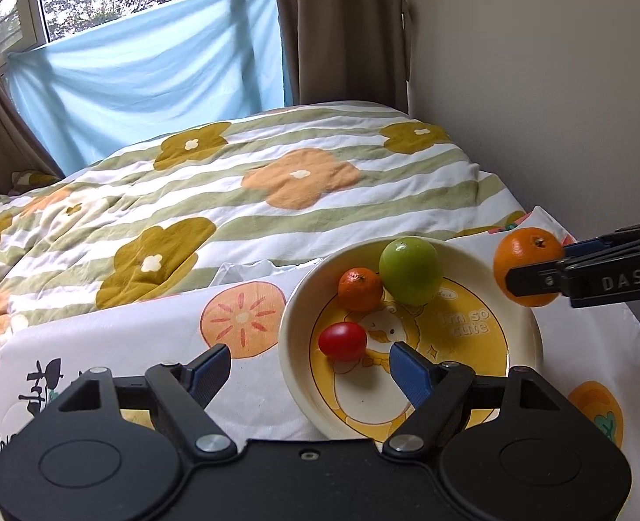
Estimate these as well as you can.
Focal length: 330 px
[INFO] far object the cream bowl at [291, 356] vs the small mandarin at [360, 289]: The small mandarin
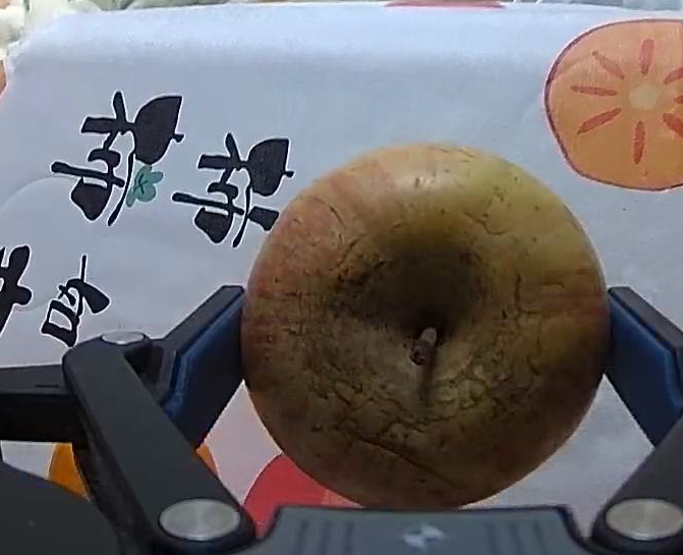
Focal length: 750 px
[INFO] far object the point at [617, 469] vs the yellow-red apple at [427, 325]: The point at [617, 469]
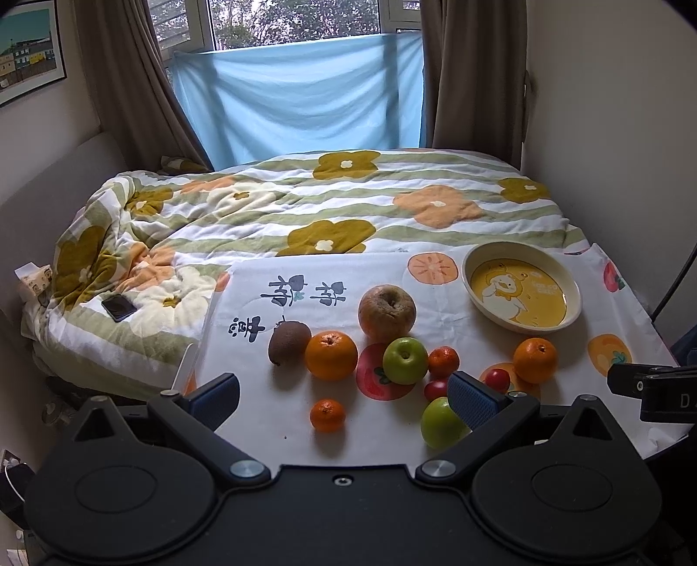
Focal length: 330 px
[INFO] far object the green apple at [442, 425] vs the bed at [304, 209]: The bed
